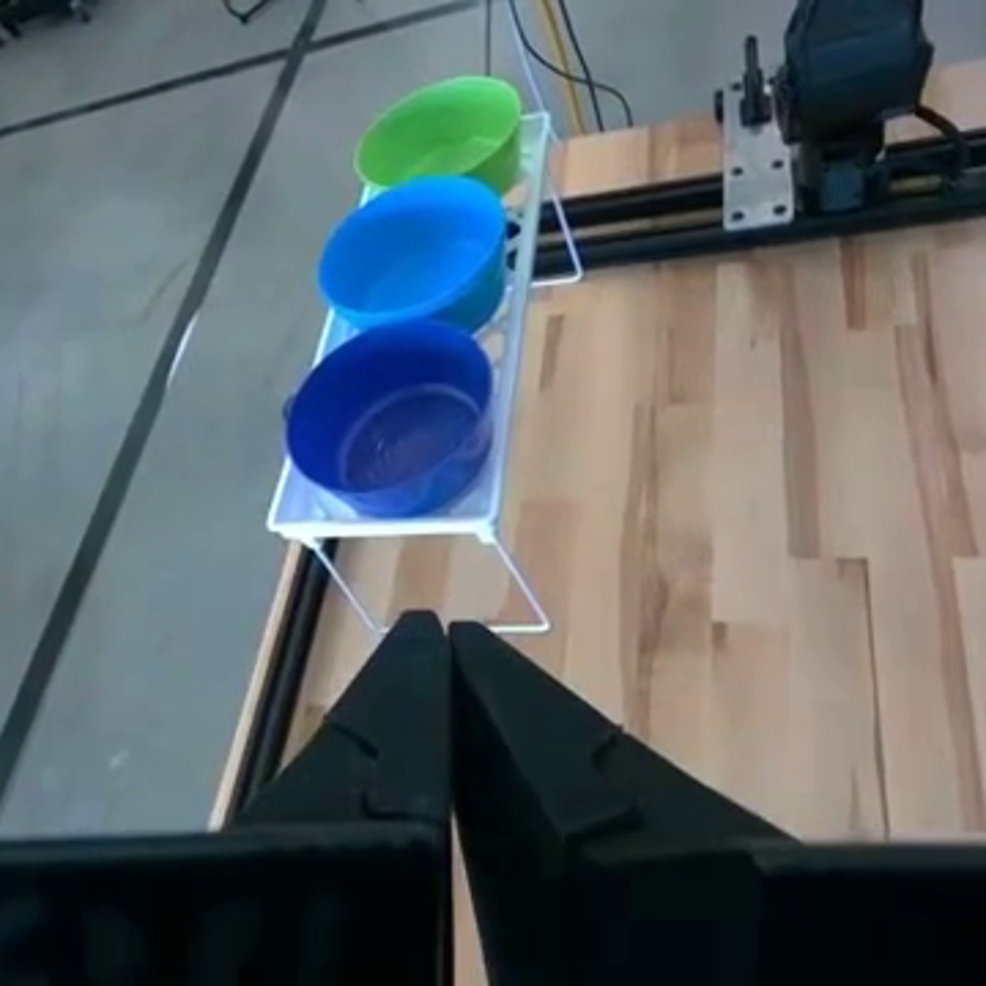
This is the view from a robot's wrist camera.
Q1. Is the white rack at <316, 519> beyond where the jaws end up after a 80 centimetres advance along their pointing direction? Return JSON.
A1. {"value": false}

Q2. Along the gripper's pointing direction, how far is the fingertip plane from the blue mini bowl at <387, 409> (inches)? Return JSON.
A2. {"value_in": 16.8}

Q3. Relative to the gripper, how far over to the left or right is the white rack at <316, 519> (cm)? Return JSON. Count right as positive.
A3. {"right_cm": -4.4}

